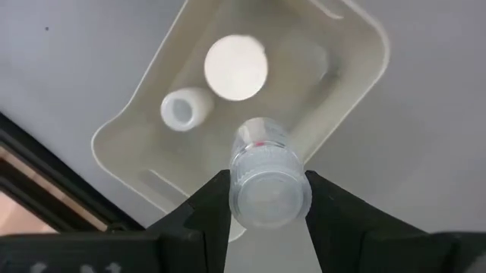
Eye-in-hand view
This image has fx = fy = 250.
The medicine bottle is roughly 31 mm across.
